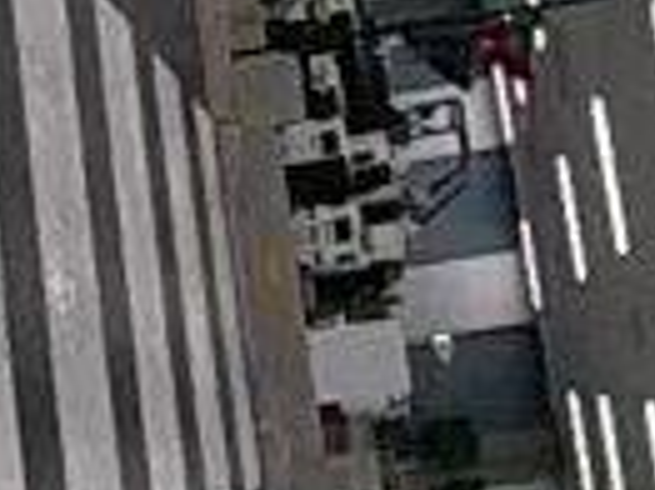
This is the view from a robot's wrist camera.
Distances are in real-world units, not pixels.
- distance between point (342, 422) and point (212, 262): 414.4 cm
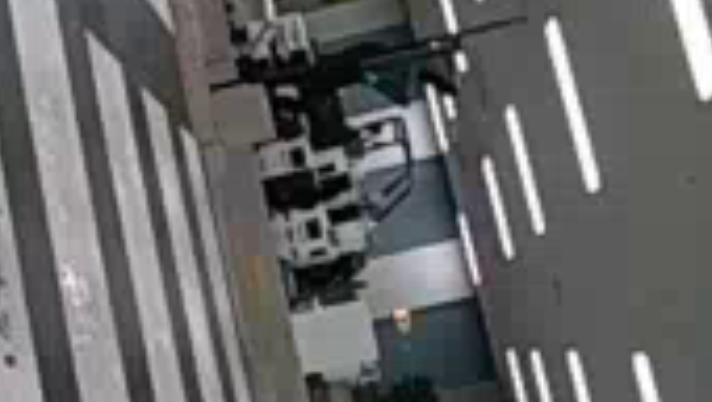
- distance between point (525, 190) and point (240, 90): 350.2 cm
